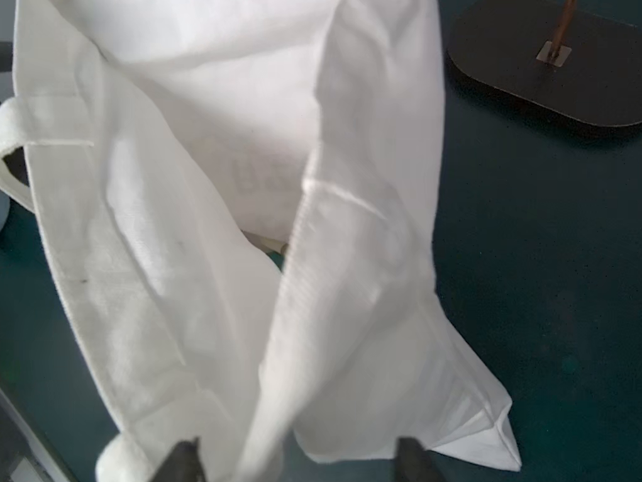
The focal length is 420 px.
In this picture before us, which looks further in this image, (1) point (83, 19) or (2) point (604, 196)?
(2) point (604, 196)

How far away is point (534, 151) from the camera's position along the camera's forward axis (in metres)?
0.445

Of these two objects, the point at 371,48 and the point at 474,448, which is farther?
the point at 474,448

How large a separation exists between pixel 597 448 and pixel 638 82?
31.7 centimetres

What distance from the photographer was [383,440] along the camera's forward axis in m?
0.195

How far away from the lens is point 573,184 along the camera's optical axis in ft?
1.397

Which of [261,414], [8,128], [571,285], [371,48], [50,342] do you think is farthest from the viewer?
[50,342]

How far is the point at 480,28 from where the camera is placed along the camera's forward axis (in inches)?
19.41

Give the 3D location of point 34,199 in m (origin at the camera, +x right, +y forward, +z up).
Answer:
(-0.112, 0.154, 0.015)

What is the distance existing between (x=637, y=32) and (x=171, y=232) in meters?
0.514

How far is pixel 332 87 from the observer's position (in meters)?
0.110

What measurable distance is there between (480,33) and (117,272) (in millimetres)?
476

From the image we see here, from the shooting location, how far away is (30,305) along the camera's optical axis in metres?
0.476

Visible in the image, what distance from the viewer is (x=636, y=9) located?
49.2 cm

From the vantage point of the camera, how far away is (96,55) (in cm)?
18.8

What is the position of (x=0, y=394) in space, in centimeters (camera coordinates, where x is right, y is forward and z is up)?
(-35.3, 43.5, -15.7)

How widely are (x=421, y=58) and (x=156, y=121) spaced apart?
131 millimetres

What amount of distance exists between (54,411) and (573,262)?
52.4 cm

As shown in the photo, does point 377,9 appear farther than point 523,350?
No

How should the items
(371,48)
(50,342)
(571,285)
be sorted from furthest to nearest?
1. (50,342)
2. (571,285)
3. (371,48)

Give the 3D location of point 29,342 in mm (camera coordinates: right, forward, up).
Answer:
(-335, 456, -109)

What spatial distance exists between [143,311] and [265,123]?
11.6 centimetres

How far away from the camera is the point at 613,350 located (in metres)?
0.370
